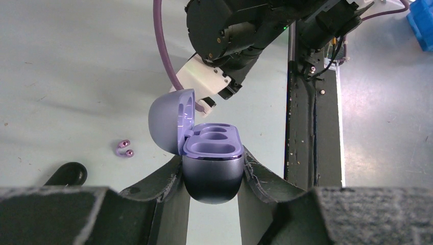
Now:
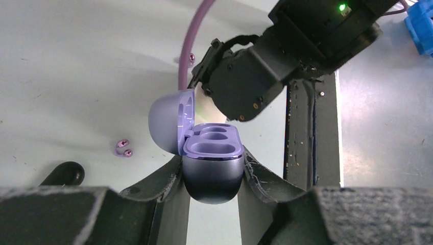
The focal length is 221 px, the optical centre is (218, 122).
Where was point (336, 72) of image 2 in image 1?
[337, 71]
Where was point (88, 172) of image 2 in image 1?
[90, 173]
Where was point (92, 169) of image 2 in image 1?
[94, 169]
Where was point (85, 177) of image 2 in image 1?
[87, 178]
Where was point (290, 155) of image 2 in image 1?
[291, 154]
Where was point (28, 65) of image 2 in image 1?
[32, 68]
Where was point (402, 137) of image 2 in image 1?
[404, 134]
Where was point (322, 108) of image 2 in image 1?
[323, 106]
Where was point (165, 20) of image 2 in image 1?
[164, 22]
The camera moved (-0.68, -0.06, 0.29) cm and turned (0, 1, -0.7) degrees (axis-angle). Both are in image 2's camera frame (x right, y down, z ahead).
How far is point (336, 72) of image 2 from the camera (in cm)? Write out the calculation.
Same point in image 1: (337, 71)
Lens distortion: small
Corrected for the turn = (337, 71) rotated by (0, -1, 0.7) degrees = (333, 73)
Shift in x = 333 - 336 = -3 px, too small to triangulate
Estimated depth ≈ 52.2 cm
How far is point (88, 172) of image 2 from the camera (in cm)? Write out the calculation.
Same point in image 1: (90, 173)
Lens distortion: small
Corrected for the turn = (90, 173) rotated by (0, -1, 0.7) degrees = (84, 172)
Shift in x = 84 - 88 = -4 px, too small to triangulate
Estimated depth ≈ 32.3 cm
